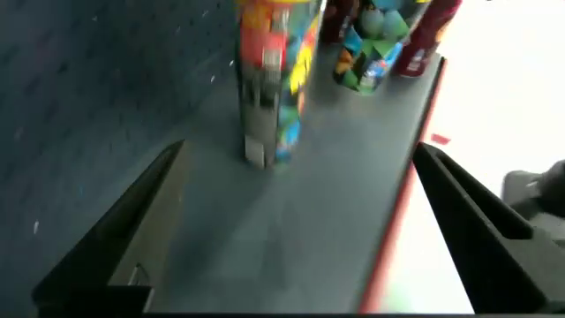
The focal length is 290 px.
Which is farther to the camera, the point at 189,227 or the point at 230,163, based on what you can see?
the point at 230,163

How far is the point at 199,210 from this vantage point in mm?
300

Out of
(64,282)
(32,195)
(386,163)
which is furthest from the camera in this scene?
(386,163)

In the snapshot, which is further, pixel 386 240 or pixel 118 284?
pixel 386 240

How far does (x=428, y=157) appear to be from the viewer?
11.4cm

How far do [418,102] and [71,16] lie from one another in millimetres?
421

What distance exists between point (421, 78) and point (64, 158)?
0.491 meters

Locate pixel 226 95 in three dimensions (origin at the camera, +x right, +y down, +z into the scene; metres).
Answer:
(-0.077, -0.098, 0.410)

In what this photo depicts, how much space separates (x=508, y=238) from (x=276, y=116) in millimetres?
207

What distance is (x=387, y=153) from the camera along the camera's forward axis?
36.2 centimetres

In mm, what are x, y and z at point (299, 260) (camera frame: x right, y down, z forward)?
(18, 90, 274)

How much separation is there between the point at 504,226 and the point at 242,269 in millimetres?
222

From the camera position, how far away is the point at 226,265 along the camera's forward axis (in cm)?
26.8

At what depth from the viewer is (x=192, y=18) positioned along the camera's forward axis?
319 millimetres

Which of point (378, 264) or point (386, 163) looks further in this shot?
point (386, 163)

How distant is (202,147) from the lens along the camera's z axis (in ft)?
1.154

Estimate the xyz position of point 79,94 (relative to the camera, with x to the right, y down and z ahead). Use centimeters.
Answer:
(-16.8, -5.9, 23.9)

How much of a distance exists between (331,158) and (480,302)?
0.271 metres

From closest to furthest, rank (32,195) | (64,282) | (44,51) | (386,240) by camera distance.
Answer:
(64,282) → (44,51) → (32,195) → (386,240)

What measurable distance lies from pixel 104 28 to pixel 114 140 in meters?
0.107

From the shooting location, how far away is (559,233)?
18.20 inches

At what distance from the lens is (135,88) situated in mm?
291

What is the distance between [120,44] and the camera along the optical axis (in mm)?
254
